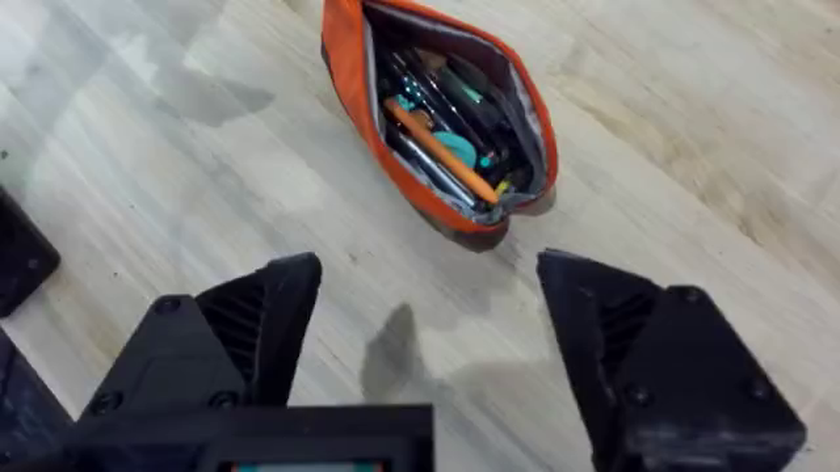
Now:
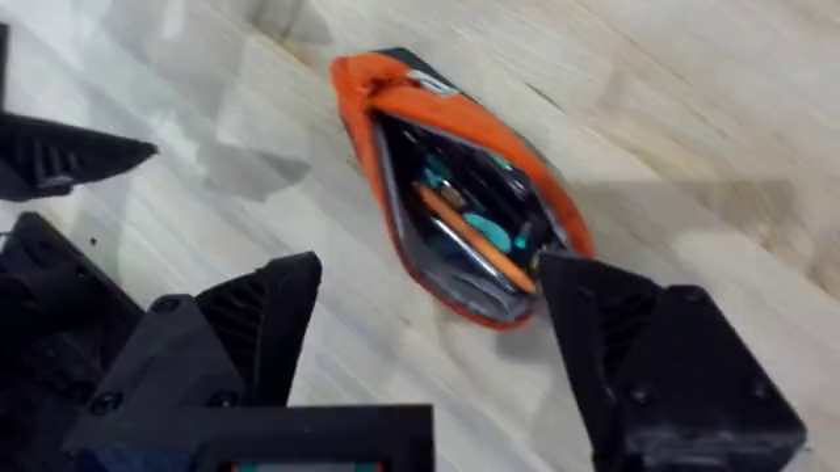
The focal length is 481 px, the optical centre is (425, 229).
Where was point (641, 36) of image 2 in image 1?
[597, 19]
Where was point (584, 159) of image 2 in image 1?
hidden
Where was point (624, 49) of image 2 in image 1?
[582, 27]
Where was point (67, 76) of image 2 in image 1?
out of view
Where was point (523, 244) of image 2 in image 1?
[488, 164]
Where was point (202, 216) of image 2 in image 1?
[146, 138]
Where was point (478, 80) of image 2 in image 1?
hidden
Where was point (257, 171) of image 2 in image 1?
[220, 97]
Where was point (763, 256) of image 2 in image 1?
[701, 209]
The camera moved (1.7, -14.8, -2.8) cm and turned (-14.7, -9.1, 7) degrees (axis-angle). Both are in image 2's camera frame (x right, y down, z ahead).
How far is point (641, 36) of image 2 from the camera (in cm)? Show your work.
Match in image 1: (597, 19)
Lens distortion: small
Corrected for the turn = (597, 19) rotated by (14.7, 9.1, -7) degrees = (687, -209)
Disparity in y = -209 - 36 = -245 px
Pixels from centre = -209 - 229 = -438 px
Depth = (focal length * move down - pixels from centre * move ahead) / disparity = (481 * (-14.8) - (-438) * (-2.8)) / (-245) = (-7118.8 - 1226.4) / (-245) = -8345.2 / (-245) = 34.1 cm
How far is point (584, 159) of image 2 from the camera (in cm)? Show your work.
Match in image 1: hidden, so can't triangulate
Depth by eye ~ 35.8 cm
